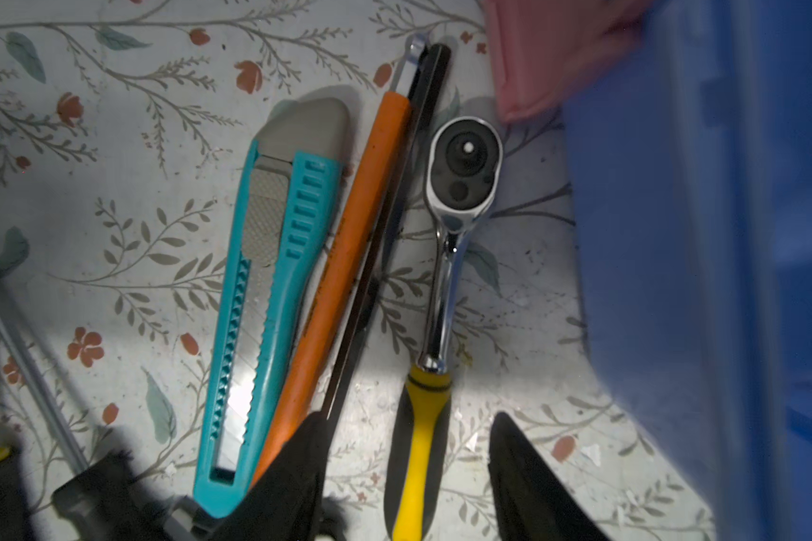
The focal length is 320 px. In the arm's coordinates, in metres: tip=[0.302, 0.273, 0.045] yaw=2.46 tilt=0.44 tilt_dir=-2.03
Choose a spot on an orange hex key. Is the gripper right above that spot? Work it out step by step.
Orange hex key: at (345, 247)
Spot straight below the gripper: (411, 396)
Offset right in the image ≈ -0.024 m
Offset up in the image ≈ 0.050 m
Image right, in the arm's axes = (cos(yaw), sin(yaw)) = (cos(2.46), sin(2.46)) = (-0.777, 0.630)
Image up, in the arm's axes = (-sin(yaw), cos(yaw)) = (-0.630, -0.777)
Move = offset right × image right + offset up × image up = -0.024 × (-0.777, 0.630) + 0.050 × (-0.630, -0.777) = (-0.013, -0.054) m
New position = tip + move = (0.302, 0.273) + (-0.013, -0.054) = (0.289, 0.219) m
Distance to move = √((-0.013)² + (-0.054)²) = 0.056 m
Lined up (within 0.02 m)? 0.056 ≥ 0.02, so no
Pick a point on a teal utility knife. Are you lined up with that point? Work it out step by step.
Teal utility knife: at (274, 266)
Spot straight below the gripper: (411, 396)
Offset right in the image ≈ -0.052 m
Offset up in the image ≈ 0.043 m
Image right, in the arm's axes = (cos(yaw), sin(yaw)) = (cos(2.46), sin(2.46)) = (-0.777, 0.630)
Image up, in the arm's axes = (-sin(yaw), cos(yaw)) = (-0.630, -0.777)
Move = offset right × image right + offset up × image up = -0.052 × (-0.777, 0.630) + 0.043 × (-0.630, -0.777) = (0.013, -0.066) m
New position = tip + move = (0.302, 0.273) + (0.013, -0.066) = (0.315, 0.207) m
Distance to move = √(0.013² + (-0.066)²) = 0.067 m
Lined up (within 0.02 m)? 0.067 ≥ 0.02, so no
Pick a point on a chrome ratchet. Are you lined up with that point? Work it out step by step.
Chrome ratchet: at (445, 266)
Spot straight below the gripper: (411, 396)
Offset right in the image ≈ 0.012 m
Offset up in the image ≈ 0.044 m
Image right, in the arm's axes = (cos(yaw), sin(yaw)) = (cos(2.46), sin(2.46)) = (-0.777, 0.630)
Image up, in the arm's axes = (-sin(yaw), cos(yaw)) = (-0.630, -0.777)
Move = offset right × image right + offset up × image up = 0.012 × (-0.777, 0.630) + 0.044 × (-0.630, -0.777) = (-0.037, -0.027) m
New position = tip + move = (0.302, 0.273) + (-0.037, -0.027) = (0.265, 0.246) m
Distance to move = √((-0.037)² + (-0.027)²) = 0.046 m
Lined up (within 0.02 m)? 0.046 ≥ 0.02, so no
